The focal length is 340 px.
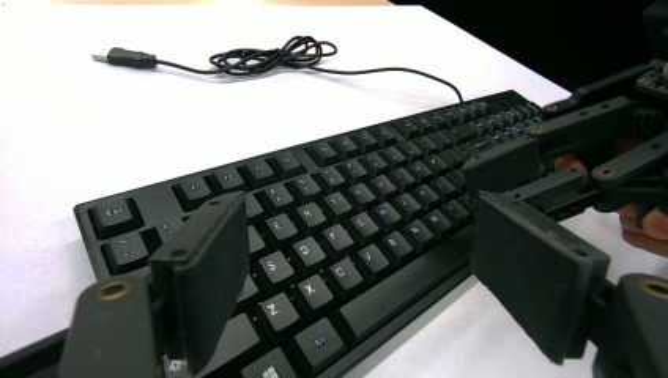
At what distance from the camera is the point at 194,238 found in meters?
0.07

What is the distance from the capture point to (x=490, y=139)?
29.7 centimetres

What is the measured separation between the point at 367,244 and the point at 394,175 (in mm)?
59

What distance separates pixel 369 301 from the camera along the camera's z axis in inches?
6.41

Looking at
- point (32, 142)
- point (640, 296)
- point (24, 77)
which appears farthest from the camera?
point (24, 77)

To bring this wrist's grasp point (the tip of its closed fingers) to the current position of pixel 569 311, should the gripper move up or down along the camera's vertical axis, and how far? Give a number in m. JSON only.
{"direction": "down", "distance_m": 0.017}

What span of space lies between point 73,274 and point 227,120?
145 millimetres

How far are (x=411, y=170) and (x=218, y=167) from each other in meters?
0.13

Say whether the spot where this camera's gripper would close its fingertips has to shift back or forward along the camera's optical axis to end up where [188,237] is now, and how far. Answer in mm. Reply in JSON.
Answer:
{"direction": "back", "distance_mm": 39}

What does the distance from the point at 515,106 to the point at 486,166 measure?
221 mm

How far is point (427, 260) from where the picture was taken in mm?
189

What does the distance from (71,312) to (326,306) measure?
0.11m

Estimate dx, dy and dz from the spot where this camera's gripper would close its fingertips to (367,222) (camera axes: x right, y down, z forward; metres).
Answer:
(0.009, 0.012, 0.080)

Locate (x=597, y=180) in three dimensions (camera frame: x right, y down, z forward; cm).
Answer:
(12.2, -0.4, 15.7)

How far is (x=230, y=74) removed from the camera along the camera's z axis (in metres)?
0.30

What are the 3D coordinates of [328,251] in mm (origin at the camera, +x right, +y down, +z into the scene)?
(-3, 32, 178)

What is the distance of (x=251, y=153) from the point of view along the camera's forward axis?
0.789 feet

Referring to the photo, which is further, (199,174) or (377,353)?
(199,174)

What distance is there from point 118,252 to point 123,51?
206 mm

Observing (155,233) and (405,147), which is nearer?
(155,233)

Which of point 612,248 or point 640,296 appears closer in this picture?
point 640,296

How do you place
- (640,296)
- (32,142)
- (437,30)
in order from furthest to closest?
(437,30) → (32,142) → (640,296)

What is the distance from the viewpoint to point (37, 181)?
18.4cm

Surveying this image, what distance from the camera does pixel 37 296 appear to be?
0.15 m

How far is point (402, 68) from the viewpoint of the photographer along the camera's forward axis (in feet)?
1.14

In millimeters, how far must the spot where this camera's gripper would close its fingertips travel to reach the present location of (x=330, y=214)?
81

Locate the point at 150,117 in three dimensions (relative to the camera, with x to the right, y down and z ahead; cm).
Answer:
(-13.0, -5.1, 24.1)
